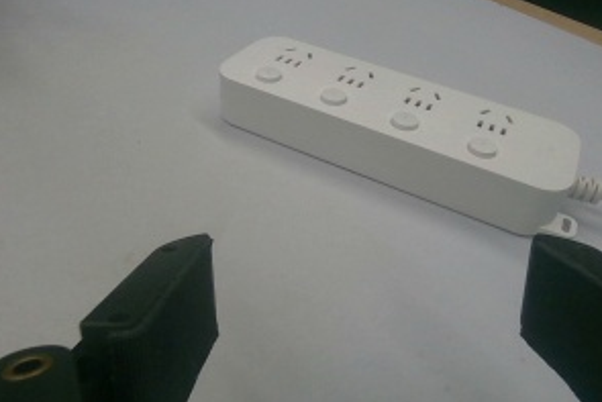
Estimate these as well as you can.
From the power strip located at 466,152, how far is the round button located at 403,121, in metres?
0.036 m
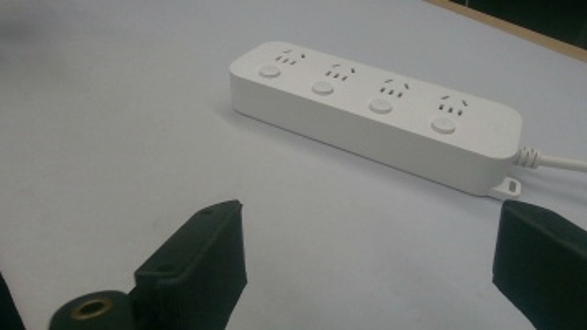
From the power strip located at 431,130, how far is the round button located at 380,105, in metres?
0.037 m
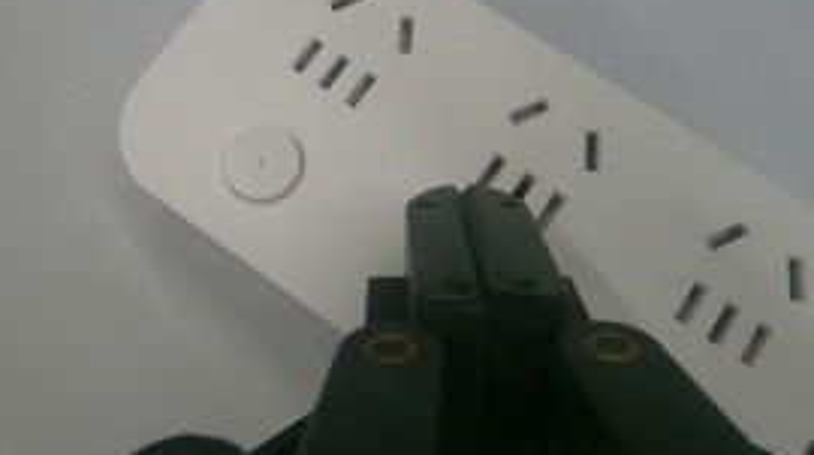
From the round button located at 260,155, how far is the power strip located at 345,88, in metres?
0.021 m
